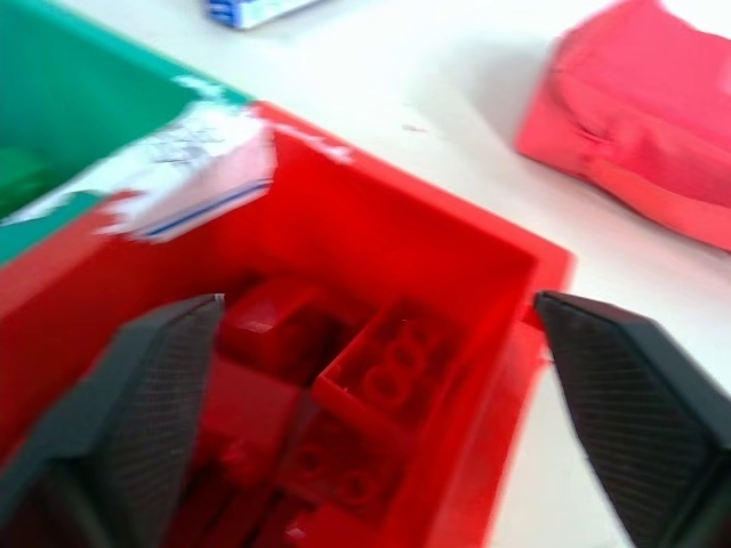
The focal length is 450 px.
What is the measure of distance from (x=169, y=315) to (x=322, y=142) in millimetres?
82

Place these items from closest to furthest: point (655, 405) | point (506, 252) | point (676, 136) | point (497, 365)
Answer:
point (655, 405)
point (497, 365)
point (506, 252)
point (676, 136)

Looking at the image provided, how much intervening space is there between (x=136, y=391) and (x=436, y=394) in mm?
98

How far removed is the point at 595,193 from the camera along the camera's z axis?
28.0 cm

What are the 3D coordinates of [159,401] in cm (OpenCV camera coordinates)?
(-3.0, 2.0, 6.8)

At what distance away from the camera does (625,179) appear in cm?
25.6

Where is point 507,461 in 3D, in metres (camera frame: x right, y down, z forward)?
(0.032, 0.042, 0.098)

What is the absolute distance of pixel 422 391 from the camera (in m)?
0.14

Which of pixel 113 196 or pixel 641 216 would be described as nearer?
pixel 113 196

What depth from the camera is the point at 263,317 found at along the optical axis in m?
0.14

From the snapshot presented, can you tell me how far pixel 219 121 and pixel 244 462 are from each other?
0.329 feet

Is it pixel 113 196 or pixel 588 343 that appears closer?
pixel 588 343

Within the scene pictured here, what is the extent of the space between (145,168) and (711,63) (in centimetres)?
33.4

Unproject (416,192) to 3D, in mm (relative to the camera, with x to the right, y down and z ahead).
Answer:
(18, -25, 141)

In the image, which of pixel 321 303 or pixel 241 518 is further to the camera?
pixel 321 303

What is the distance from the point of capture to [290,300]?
152 mm

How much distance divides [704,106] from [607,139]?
5.9 centimetres

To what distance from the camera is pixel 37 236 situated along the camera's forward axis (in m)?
0.10

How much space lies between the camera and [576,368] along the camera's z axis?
8.4 centimetres

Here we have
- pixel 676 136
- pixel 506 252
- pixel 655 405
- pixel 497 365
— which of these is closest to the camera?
pixel 655 405

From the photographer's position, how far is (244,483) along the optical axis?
0.404 feet

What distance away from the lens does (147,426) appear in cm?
6.4

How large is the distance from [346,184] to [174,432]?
9.4 centimetres
